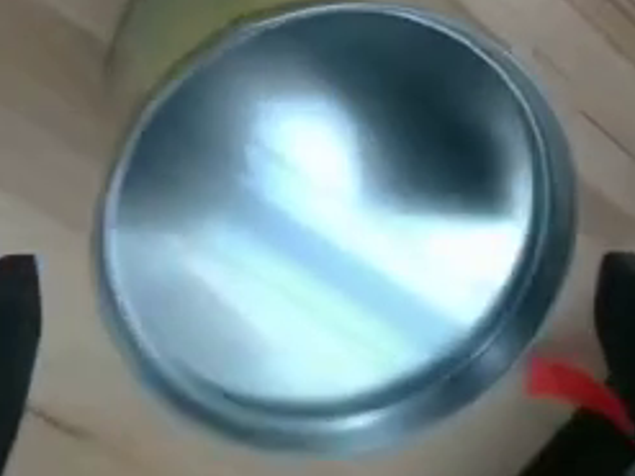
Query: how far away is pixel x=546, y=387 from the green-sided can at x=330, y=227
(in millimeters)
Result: Roughly 160 millimeters
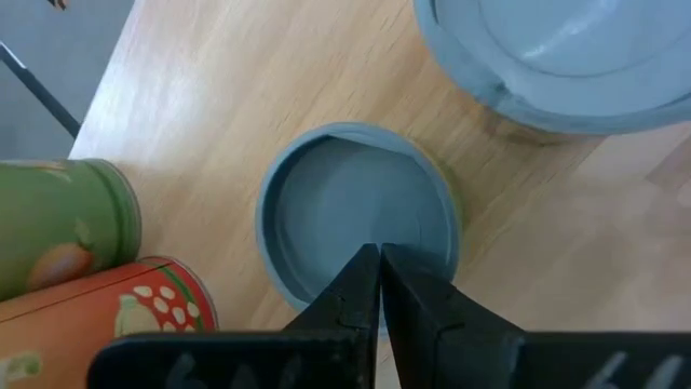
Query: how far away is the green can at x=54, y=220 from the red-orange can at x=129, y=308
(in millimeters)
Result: Roughly 50 millimeters
